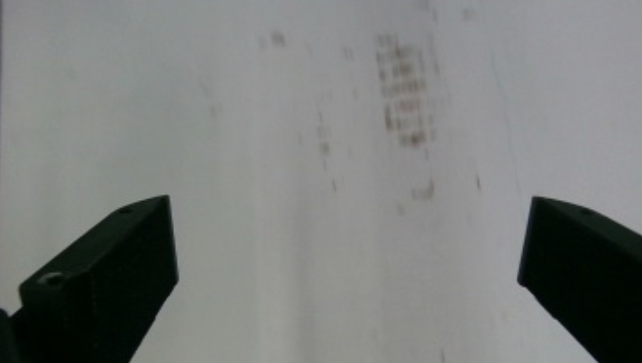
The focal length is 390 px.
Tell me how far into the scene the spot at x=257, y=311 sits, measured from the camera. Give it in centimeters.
The spot at x=257, y=311 has a depth from the camera of 21.3 centimetres.

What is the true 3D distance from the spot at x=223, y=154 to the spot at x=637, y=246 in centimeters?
The vector from the spot at x=223, y=154 to the spot at x=637, y=246 has a length of 19.4 centimetres.

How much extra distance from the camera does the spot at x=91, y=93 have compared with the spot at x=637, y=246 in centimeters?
Along the optical axis, the spot at x=91, y=93 is offset behind the spot at x=637, y=246 by 15.3 centimetres.

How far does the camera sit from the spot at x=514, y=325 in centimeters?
From where the picture was taken, the spot at x=514, y=325 is about 22.6 centimetres away.

